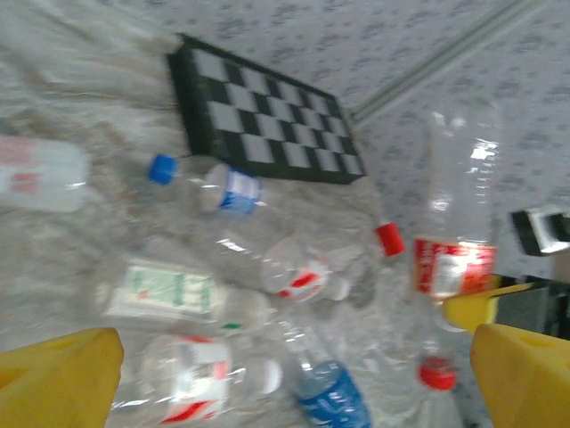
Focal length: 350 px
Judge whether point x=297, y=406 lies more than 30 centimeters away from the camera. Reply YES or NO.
YES
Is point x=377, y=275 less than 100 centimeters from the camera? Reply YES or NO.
YES
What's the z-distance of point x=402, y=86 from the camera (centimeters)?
approximately 80.1 centimeters
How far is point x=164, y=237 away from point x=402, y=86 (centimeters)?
approximately 66.7 centimeters
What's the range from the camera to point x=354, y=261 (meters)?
approximately 0.595 meters
